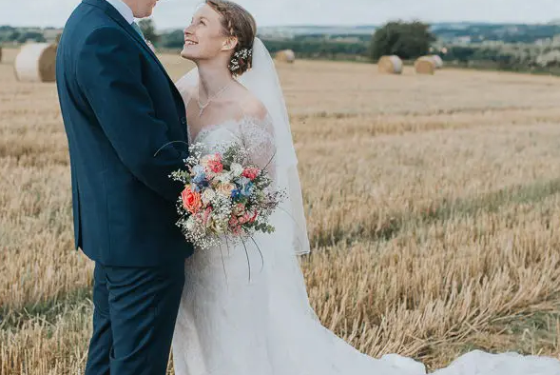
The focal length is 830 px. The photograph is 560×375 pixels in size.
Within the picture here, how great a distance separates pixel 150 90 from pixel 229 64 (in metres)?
0.46

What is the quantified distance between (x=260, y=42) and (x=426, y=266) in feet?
10.6

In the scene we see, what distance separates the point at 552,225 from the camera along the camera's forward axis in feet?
26.1

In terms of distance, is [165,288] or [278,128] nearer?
[165,288]

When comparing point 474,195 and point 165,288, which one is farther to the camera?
point 474,195

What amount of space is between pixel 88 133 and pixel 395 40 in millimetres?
69674

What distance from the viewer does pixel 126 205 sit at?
2.79m

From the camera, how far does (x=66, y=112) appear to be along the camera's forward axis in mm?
2841

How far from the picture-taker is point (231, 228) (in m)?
2.82

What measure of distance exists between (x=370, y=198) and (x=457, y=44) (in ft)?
194

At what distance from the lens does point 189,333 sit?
127 inches

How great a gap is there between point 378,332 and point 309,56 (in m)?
48.0

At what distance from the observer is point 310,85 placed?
1168 inches

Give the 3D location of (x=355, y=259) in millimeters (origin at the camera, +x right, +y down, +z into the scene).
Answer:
(573, 550, 6351)

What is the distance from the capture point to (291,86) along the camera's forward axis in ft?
93.2

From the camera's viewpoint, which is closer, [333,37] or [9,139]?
[9,139]

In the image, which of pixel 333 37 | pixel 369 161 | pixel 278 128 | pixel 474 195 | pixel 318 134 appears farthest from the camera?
pixel 333 37

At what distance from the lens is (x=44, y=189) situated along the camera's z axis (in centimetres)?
870

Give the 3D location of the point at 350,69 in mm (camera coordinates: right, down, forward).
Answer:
(3507, -5874, 41638)

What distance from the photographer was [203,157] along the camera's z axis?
2.78 meters

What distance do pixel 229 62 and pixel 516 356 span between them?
2612mm

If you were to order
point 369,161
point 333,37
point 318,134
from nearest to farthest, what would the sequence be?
point 369,161
point 318,134
point 333,37

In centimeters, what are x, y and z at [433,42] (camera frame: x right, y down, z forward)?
(1353, -1284, 7408)
